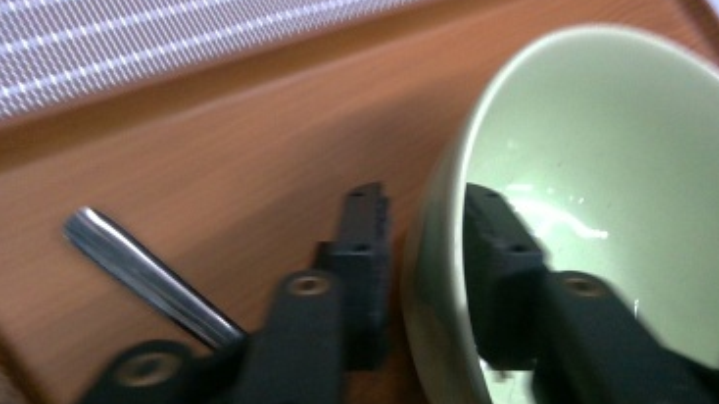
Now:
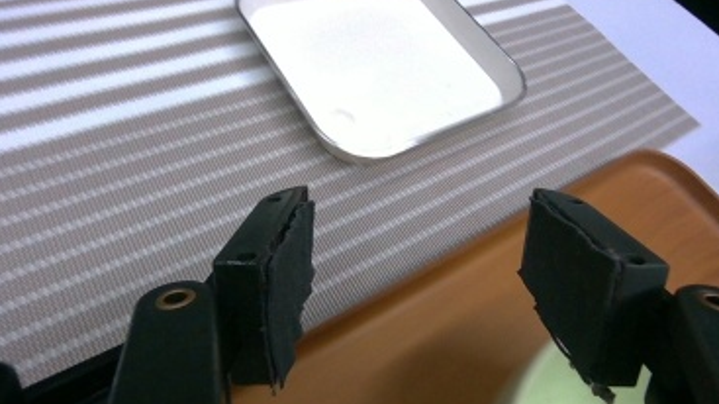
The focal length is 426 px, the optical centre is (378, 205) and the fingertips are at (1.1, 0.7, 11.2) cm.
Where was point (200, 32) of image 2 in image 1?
out of view
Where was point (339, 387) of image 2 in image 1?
[241, 148]
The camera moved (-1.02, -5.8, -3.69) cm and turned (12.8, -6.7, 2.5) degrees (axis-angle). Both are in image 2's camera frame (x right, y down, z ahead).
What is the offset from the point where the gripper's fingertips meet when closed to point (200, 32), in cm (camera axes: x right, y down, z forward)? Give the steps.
In image 1: out of view, so can't triangulate
Estimated depth ≈ 25.5 cm
Right of the camera ≈ -10.7 cm
Down from the camera ≈ -10.5 cm
From the fingertips = (right, down, depth) - fingertips = (-10.7, -10.5, 25.5) - (1.1, 0.7, 11.2) = (-11.8, -11.2, 14.3) cm
If I closed now, would that point be between the fingertips? no
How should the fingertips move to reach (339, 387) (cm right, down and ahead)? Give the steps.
In image 1: (241, 148)
Lens distortion: small
Corrected for the turn = (241, 148) rotated by (-12.8, 6.7, -2.5) degrees = (295, 249)
Parallax in y = 249 - 387 = -138 px
Pixels from centre = 249 - 205 = 44 px
Depth = (focal length × move down - pixels from centre × move ahead) / parallax = (426 × (-5.8) - 44 × (-3.69)) / (-138) = (-2470.8 - (-162.36)) / (-138) = -2308.44 / (-138) = 16.7 cm
Right of the camera = (x - centre x) × depth / focal length = (339 - 378) × 16.7 / 426 = -1.5 cm
Down from the camera = (y - centre y) × depth / focal length = (387 - 205) × 16.7 / 426 = 7.1 cm
From the fingertips = (right, down, depth) - fingertips = (-1.5, 7.1, 16.7) - (1.1, 0.7, 11.2) = (-2.6, 6.4, 5.5) cm
If I closed now, would that point be between the fingertips? no
